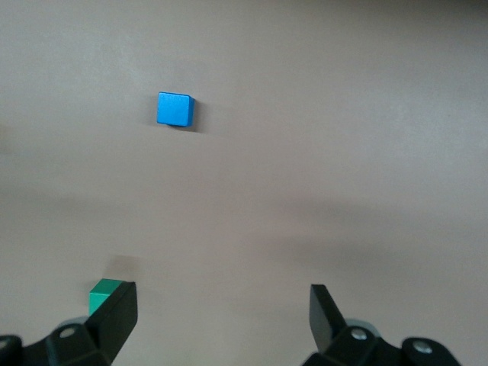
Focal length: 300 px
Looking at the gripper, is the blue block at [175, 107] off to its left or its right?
Left.
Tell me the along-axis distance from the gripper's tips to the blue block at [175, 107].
Around 31.9 centimeters.
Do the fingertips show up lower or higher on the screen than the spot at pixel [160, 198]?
Lower.
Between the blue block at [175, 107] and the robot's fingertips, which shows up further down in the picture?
The robot's fingertips.
